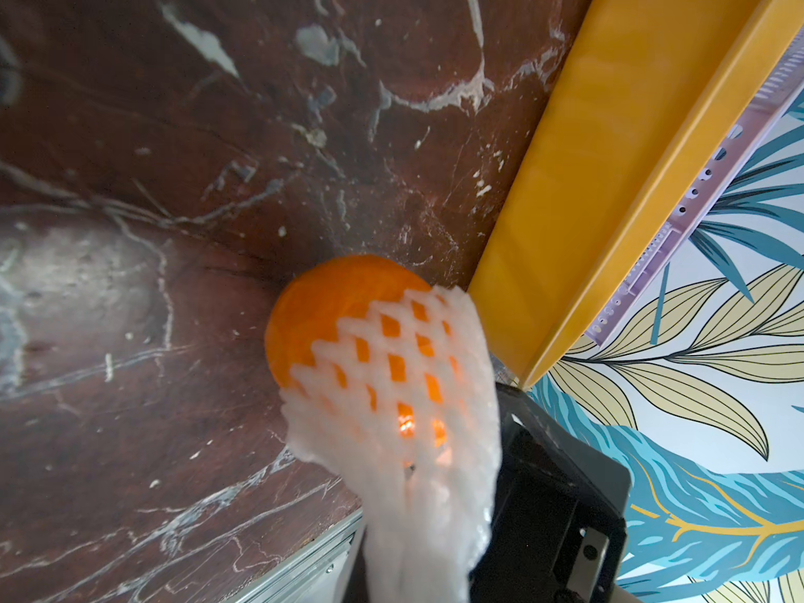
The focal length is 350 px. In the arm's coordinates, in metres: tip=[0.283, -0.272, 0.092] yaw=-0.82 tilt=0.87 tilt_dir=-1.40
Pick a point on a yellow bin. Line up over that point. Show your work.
Yellow bin: at (669, 66)
Going straight down, the gripper lands at: (255, 339)
Gap right in the image ~ 0.169 m
Gap up in the image ~ 0.055 m
Image right, in the arm's axes = (cos(yaw), sin(yaw)) = (cos(-0.82), sin(-0.82)) = (0.682, -0.731)
Image up, in the arm's axes = (-sin(yaw), cos(yaw)) = (0.731, 0.682)
Move = gap right * image right + gap up * image up = 0.169 * (0.682, -0.731) + 0.055 * (0.731, 0.682) = (0.155, -0.086) m
New position = tip + move = (0.283, -0.272) + (0.155, -0.086) = (0.438, -0.358) m
Length of the move = sqrt(0.155**2 + (-0.086)**2) = 0.177 m
Lined up to begin with (within 0.02 m)? 0.177 >= 0.02, so no
